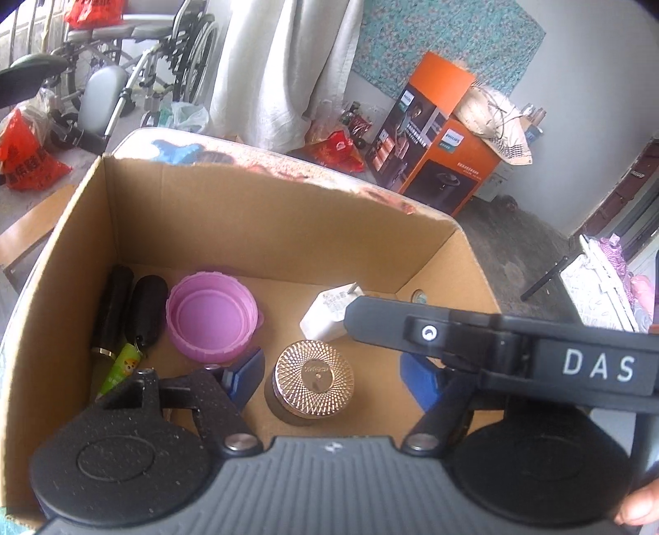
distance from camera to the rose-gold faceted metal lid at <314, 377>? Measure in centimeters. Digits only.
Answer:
20.2
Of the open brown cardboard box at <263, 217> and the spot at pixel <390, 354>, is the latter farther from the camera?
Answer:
Yes
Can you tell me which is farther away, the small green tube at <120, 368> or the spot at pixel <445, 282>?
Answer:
spot at pixel <445, 282>
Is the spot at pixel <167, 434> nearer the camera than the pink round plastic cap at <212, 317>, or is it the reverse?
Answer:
spot at pixel <167, 434>
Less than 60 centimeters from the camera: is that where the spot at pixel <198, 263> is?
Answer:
Yes
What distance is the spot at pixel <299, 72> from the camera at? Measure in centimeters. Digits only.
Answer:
95.5
